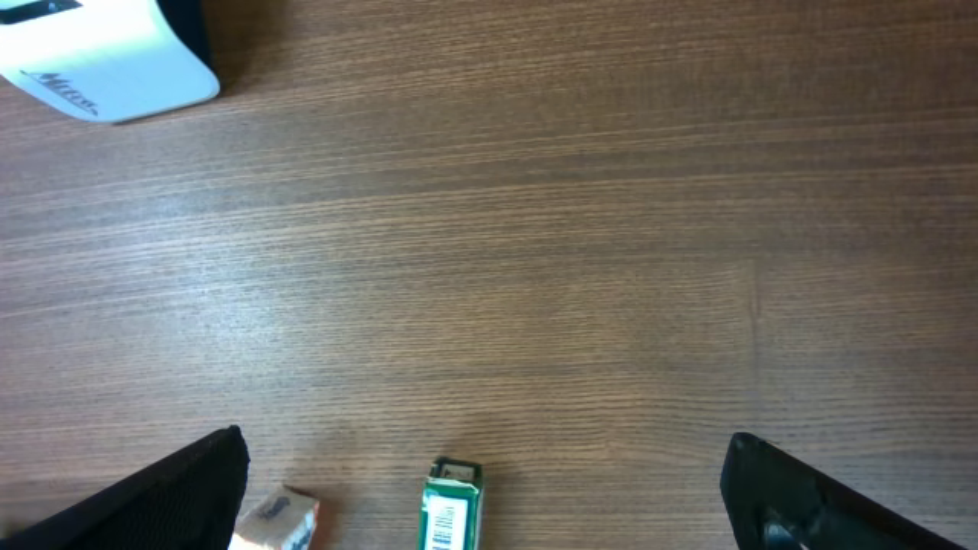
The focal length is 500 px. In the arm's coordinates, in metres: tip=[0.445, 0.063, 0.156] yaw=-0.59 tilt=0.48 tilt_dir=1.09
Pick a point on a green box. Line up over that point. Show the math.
Green box: at (450, 527)
Spot straight below the gripper: (503, 357)
Gap right in the image ~ -0.023 m
Gap up in the image ~ -0.075 m
Image right, in the arm's axes = (cos(yaw), sin(yaw)) = (cos(-0.59), sin(-0.59)) = (0.831, -0.556)
Image up, in the arm's axes = (-sin(yaw), cos(yaw)) = (0.556, 0.831)
Move = gap right * image right + gap up * image up = -0.023 * (0.831, -0.556) + (-0.075) * (0.556, 0.831) = (-0.061, -0.050) m
Goal = tip + move = (0.445, 0.063) + (-0.061, -0.050) = (0.384, 0.013) m
Distance to move = sqrt((-0.061)**2 + (-0.050)**2) = 0.079 m
Lined up before the move (within 0.02 m)? 0.079 >= 0.02, so no
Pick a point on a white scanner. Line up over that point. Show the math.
White scanner: at (107, 58)
Spot straight below the gripper: (503, 357)
Gap right in the image ~ -0.184 m
Gap up in the image ~ 0.142 m
Image right, in the arm's axes = (cos(yaw), sin(yaw)) = (cos(-0.59), sin(-0.59)) = (0.831, -0.556)
Image up, in the arm's axes = (-sin(yaw), cos(yaw)) = (0.556, 0.831)
Move = gap right * image right + gap up * image up = -0.184 * (0.831, -0.556) + 0.142 * (0.556, 0.831) = (-0.074, 0.220) m
Goal = tip + move = (0.445, 0.063) + (-0.074, 0.220) = (0.371, 0.283) m
Distance to move = sqrt((-0.074)**2 + 0.220**2) = 0.232 m
Lined up before the move (within 0.02 m)? 0.232 >= 0.02, so no
